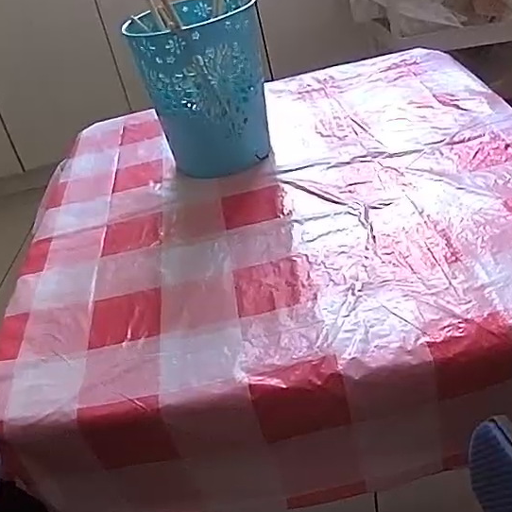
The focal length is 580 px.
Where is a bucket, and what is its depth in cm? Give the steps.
Position in the image: (206, 84)
Opposite edges: (145, 92), (266, 76)
Size in pixels = sqrt((266 - 145)^2 + (92 - 76)^2) = 122 px
Real size: about 11.6 cm
Distance from the camera = focal length * real size / size in pixels = 580 * 11.6 / 122 = 55.1 cm
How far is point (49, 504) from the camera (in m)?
0.394
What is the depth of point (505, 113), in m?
0.545
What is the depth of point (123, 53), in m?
1.373
